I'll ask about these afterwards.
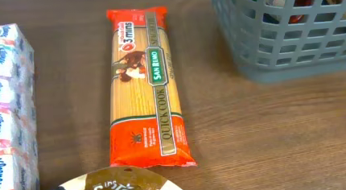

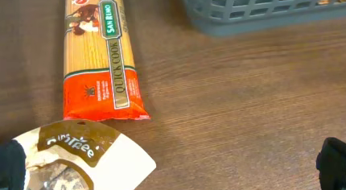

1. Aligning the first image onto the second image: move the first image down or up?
up
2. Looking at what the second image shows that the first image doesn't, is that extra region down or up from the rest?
down
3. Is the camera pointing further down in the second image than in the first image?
yes
